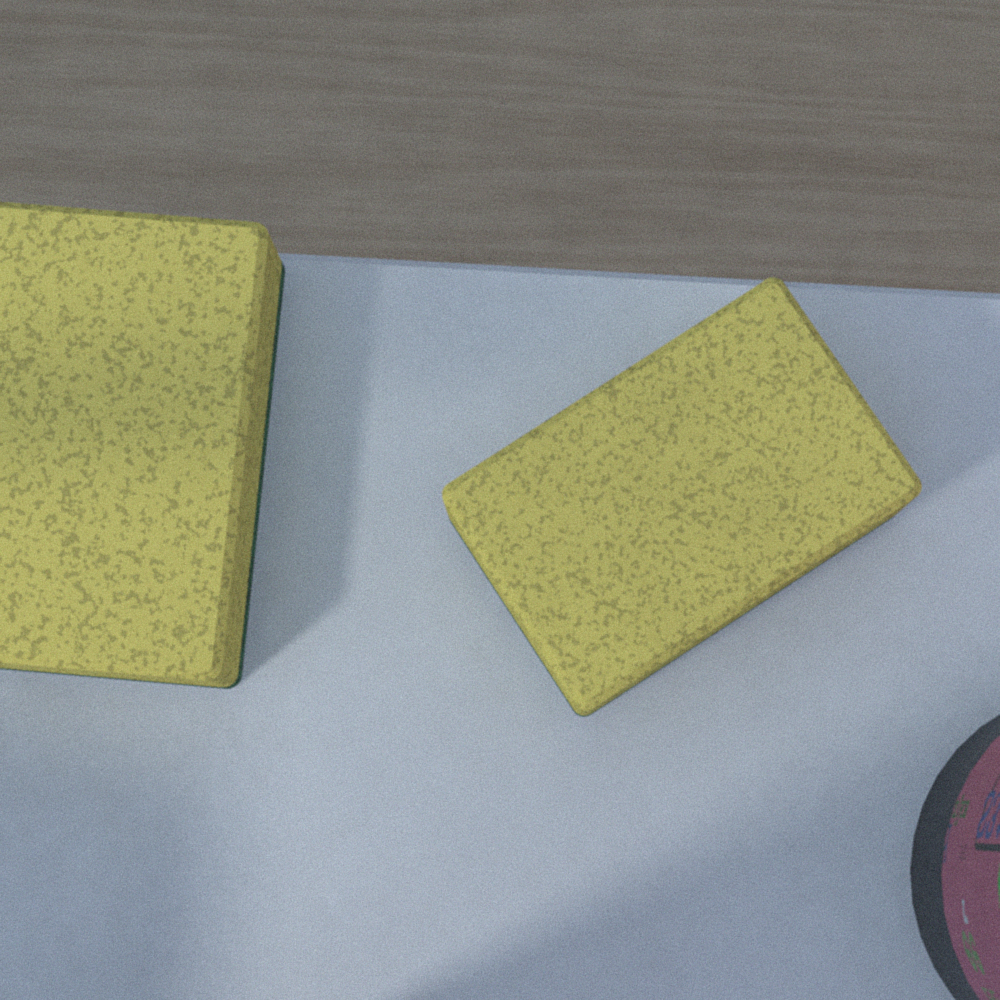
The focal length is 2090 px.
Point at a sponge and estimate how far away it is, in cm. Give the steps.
Position in the image: (679, 495)
Edges: (506, 607), (851, 382)
Span in the image = √((851 - 506)² + (607 - 382)²) = 412 px
True span ≈ 9.2 cm
Distance from the camera = focal length · true span / span in the image = 2090 · 9.2 / 412 = 46.7 cm
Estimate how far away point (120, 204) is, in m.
1.203
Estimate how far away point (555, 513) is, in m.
0.462
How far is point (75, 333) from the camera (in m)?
0.473
